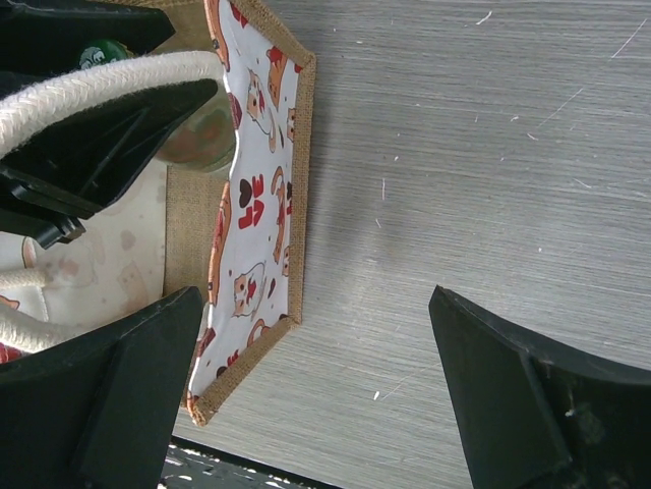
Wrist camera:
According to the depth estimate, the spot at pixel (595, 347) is 289 mm from the camera.
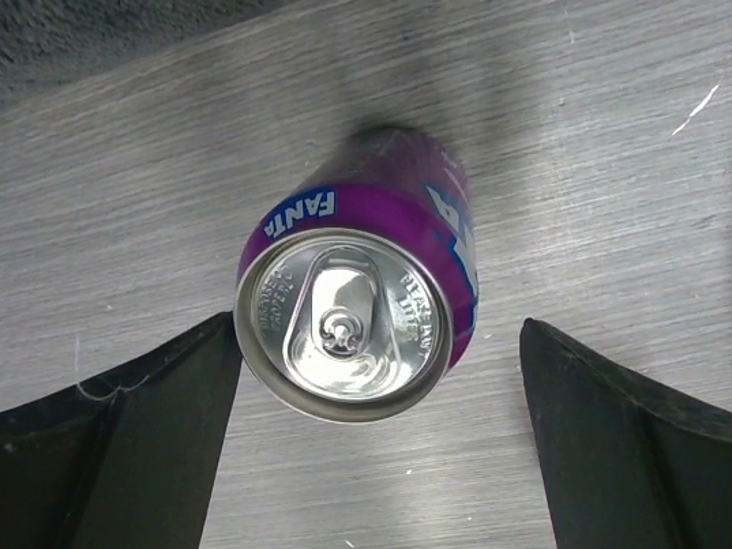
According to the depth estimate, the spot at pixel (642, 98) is 199 mm from the camera.
